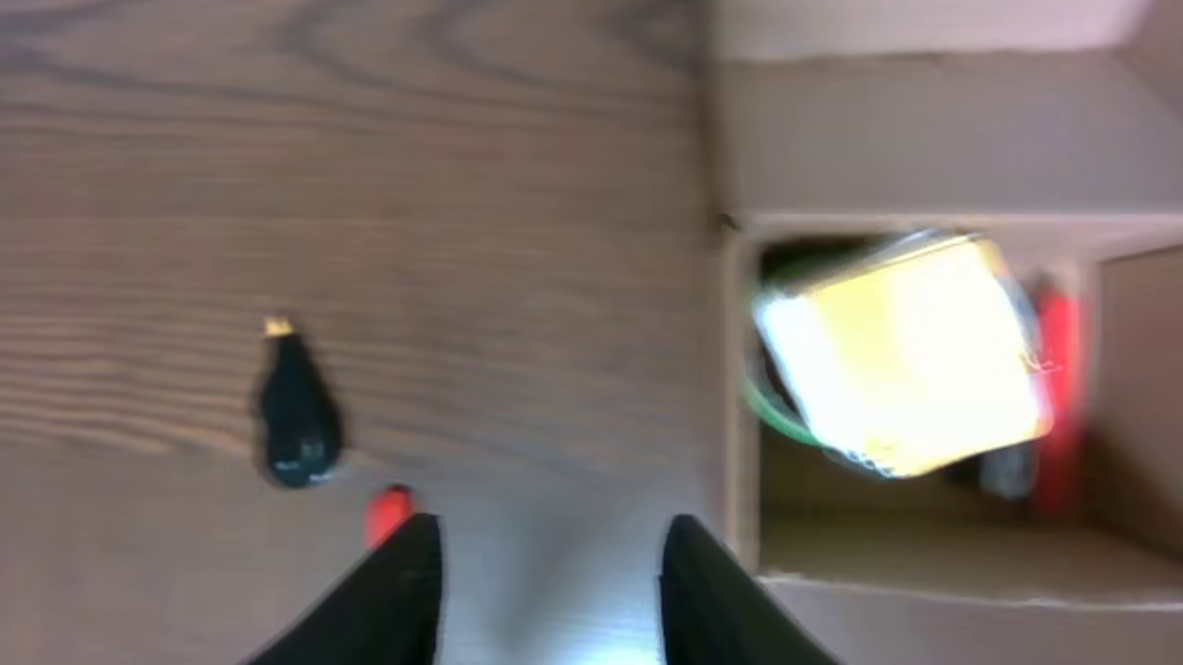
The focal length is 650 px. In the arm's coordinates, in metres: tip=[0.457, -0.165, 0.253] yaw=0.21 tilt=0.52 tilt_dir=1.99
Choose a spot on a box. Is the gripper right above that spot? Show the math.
Box: pixel (946, 96)
Where the gripper would land: (601, 404)
Offset right in the picture ~ 0.165 m
Offset up in the picture ~ 0.152 m
Picture right, in the arm's axes = (cos(yaw), sin(yaw)) = (cos(0.21), sin(0.21)) = (0.978, 0.208)
Picture up, in the arm's axes = (-sin(yaw), cos(yaw)) = (-0.208, 0.978)
Move = offset right * picture right + offset up * picture up = 0.165 * (0.978, 0.208) + 0.152 * (-0.208, 0.978) = (0.130, 0.183) m
Goal = tip + move = (0.457, -0.165) + (0.130, 0.183) = (0.587, 0.018) m
Length of the move = sqrt(0.130**2 + 0.183**2) = 0.224 m
Lined up (within 0.02 m)? 0.224 >= 0.02, so no
